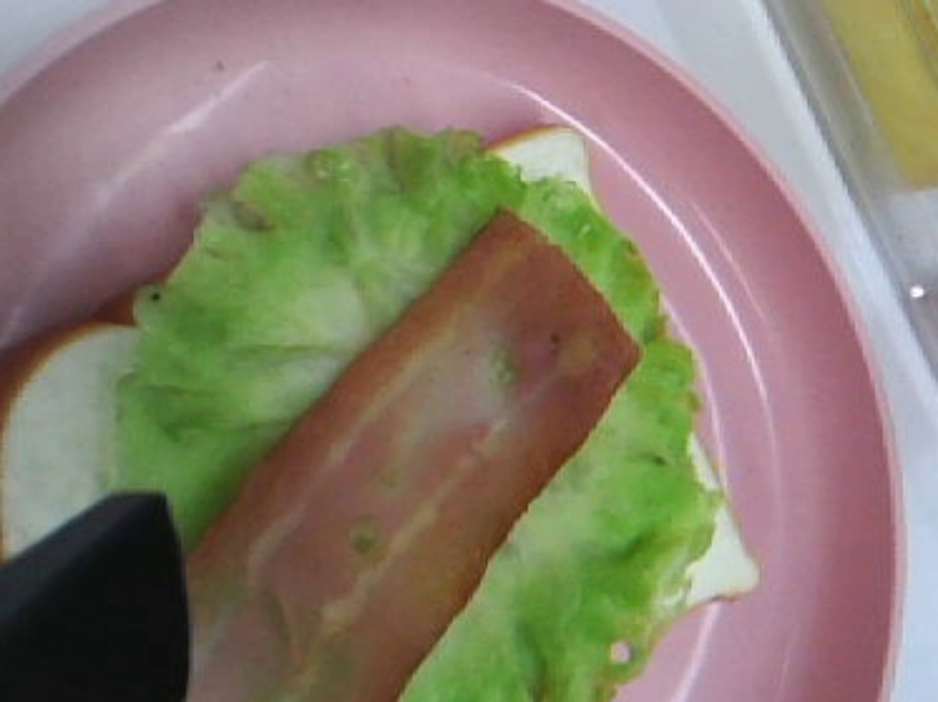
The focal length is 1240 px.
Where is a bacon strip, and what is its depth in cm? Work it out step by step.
Position in the image: (393, 517)
Edges: (245, 485), (447, 627)
Apparent span = sqrt((447 - 245)^2 + (627 - 485)^2) = 247 px
Physical span ≈ 4.4 cm
Depth = focal length * physical span / apparent span = 1240 * 4.4 / 247 = 22.1 cm
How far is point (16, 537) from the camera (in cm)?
19.3
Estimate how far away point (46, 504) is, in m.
0.195
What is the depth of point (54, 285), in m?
0.216
